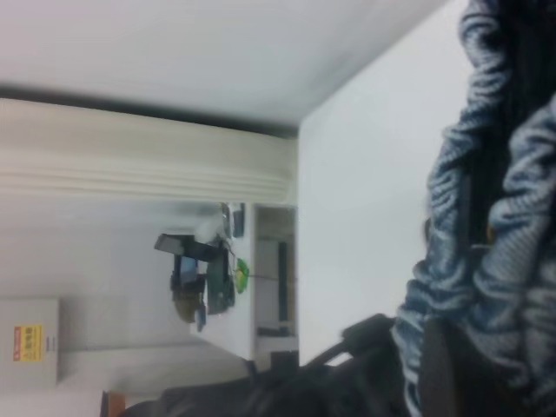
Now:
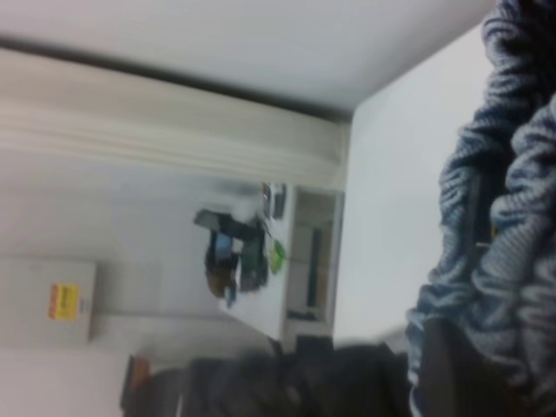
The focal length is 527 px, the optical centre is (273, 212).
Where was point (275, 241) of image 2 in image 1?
[238, 260]
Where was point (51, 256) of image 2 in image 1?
[11, 298]
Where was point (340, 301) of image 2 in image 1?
[302, 315]
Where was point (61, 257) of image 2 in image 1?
[21, 298]
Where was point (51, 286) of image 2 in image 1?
[14, 327]
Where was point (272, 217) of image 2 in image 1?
[233, 236]
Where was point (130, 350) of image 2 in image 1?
[103, 386]
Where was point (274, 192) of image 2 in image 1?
[232, 211]
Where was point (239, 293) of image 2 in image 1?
[208, 315]
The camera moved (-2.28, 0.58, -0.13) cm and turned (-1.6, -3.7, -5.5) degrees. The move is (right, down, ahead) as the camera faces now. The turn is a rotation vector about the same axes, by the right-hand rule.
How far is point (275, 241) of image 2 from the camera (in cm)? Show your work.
In image 1: (238, 260)
Lens distortion: small
Corrected for the turn = (238, 260) rotated by (1.6, 3.7, 5.5) degrees = (268, 243)
Shift in x = 268 − 275 = -7 px, too small to triangulate
Estimated depth ≈ 190.6 cm
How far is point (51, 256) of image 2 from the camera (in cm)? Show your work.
In image 1: (11, 298)
Lens distortion: small
Corrected for the turn = (11, 298) rotated by (1.6, 3.7, 5.5) degrees = (47, 258)
Shift in x = 47 − 51 = -4 px, too small to triangulate
Estimated depth ≈ 309.1 cm
